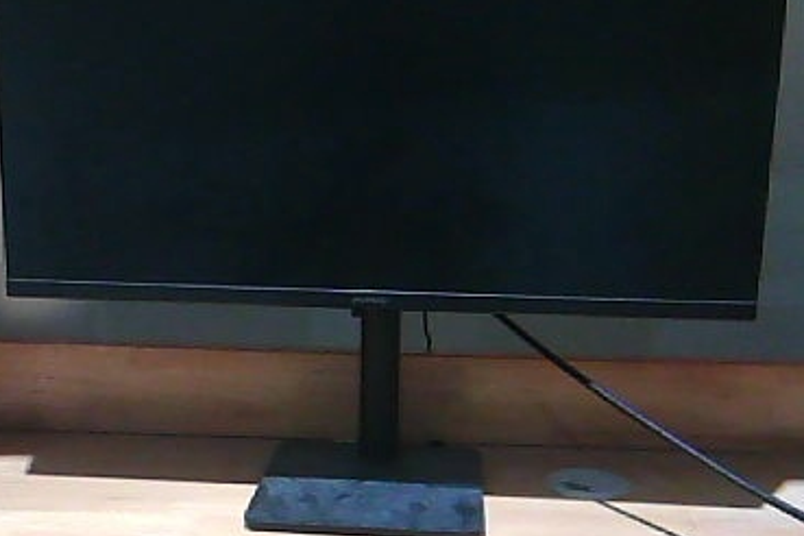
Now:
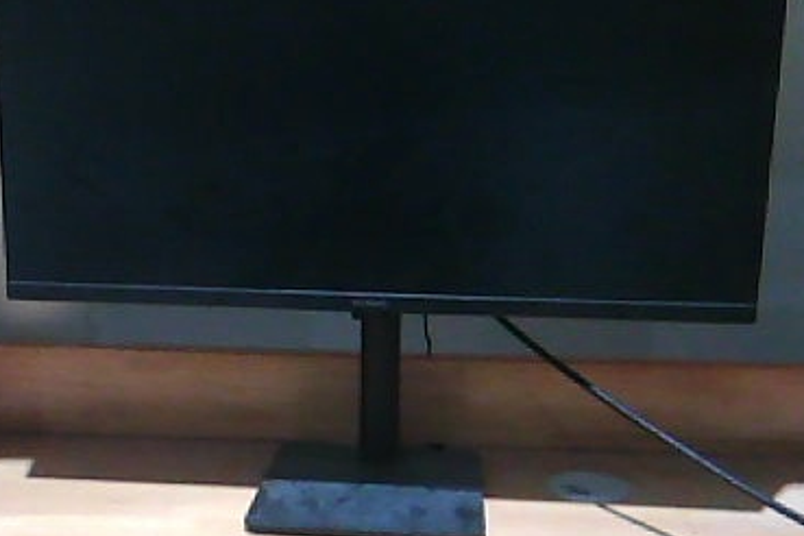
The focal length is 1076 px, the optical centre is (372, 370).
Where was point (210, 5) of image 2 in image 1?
[209, 2]
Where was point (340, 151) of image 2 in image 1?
[340, 148]
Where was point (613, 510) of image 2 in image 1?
[613, 507]
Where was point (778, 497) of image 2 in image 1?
[779, 494]
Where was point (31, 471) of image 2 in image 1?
[30, 468]
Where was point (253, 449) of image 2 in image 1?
[253, 447]
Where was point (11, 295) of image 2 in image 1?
[11, 292]
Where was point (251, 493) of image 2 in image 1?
[251, 490]
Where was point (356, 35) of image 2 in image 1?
[355, 32]
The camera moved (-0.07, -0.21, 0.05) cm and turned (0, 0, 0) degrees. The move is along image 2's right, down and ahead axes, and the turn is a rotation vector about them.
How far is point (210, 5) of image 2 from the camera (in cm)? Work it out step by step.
Match in image 1: (209, 2)
Lens distortion: small
Corrected for the turn = (209, 2) rotated by (0, 0, 0) degrees = (209, 2)
Disparity in y = 2 - 5 = -3 px, too small to triangulate
Depth by eye ~ 72.6 cm
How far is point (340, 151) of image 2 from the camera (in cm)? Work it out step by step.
Match in image 1: (340, 148)
Lens distortion: small
Corrected for the turn = (340, 148) rotated by (0, 0, 0) degrees = (340, 148)
Disparity in y = 148 - 151 = -3 px, too small to triangulate
Depth by eye ~ 74.8 cm
